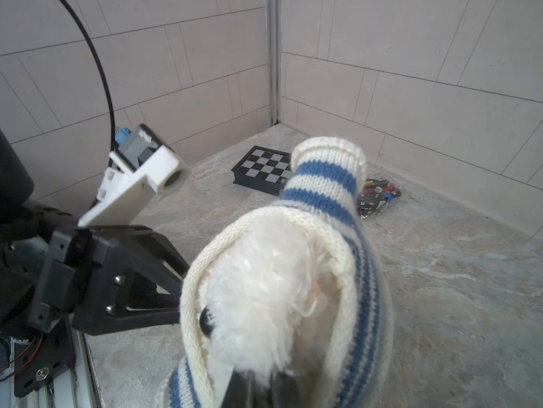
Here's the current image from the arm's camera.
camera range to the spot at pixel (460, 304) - 14.6in
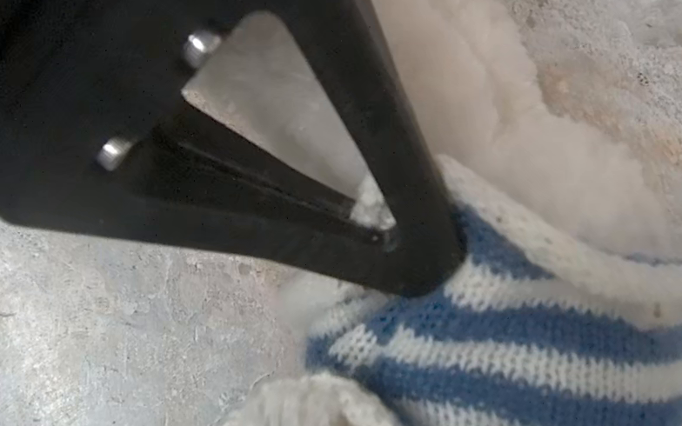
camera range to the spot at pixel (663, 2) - 11.3in
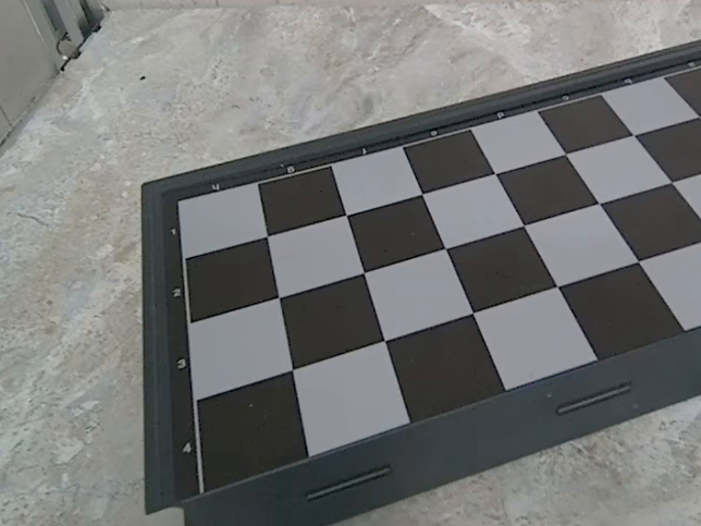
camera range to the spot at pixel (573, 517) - 8.3in
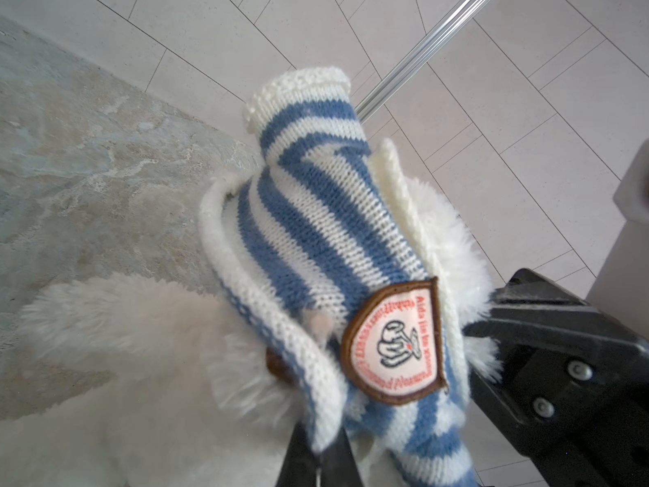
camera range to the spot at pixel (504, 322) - 4.5in
